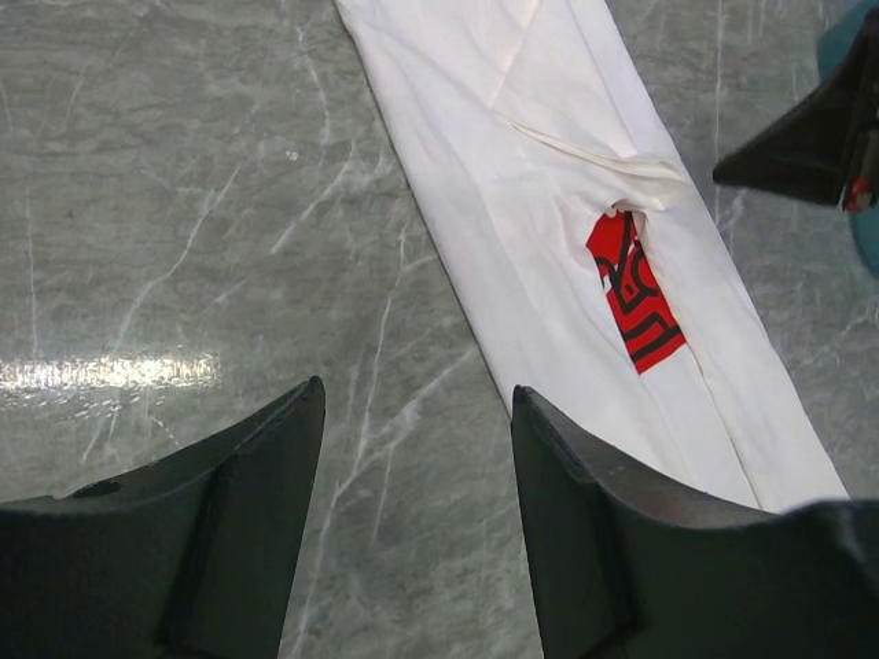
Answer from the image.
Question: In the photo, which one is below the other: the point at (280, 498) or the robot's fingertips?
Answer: The point at (280, 498).

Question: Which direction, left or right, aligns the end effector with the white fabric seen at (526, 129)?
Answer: Right.

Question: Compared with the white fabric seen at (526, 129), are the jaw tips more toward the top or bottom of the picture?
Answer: Bottom.

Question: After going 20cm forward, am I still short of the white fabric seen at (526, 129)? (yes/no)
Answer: Yes.

